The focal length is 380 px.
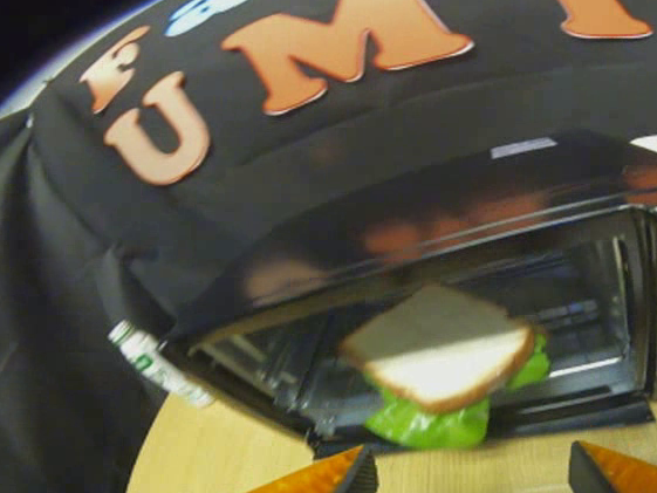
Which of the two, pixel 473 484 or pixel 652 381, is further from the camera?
pixel 473 484

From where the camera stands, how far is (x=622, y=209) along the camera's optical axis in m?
0.12

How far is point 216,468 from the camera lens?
0.42 meters

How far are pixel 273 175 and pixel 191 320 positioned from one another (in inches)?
21.51

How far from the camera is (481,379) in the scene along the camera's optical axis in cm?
20.0

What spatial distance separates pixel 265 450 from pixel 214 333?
9.78 inches

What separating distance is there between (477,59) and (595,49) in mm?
209

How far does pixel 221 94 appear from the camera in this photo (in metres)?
0.73

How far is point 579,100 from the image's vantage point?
528 mm

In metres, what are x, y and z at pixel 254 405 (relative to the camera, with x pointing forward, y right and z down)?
(0.299, -0.072, 0.146)

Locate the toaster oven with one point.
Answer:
(483, 281)

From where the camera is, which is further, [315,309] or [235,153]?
[235,153]

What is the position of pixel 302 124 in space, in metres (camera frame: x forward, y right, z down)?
(0.714, -0.066, -0.267)

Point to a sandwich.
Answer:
(442, 365)

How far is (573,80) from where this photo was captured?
515 millimetres

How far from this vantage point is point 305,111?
699 millimetres

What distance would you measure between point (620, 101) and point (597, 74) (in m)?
0.07

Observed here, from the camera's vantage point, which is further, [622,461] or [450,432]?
[450,432]

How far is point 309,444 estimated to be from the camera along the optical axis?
31.5 centimetres
